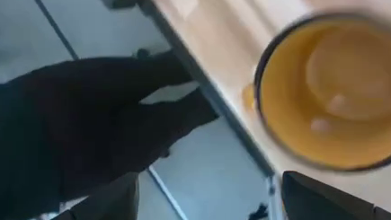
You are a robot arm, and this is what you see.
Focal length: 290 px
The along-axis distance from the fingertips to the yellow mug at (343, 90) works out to 17.3 centimeters.
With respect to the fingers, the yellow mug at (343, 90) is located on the right.
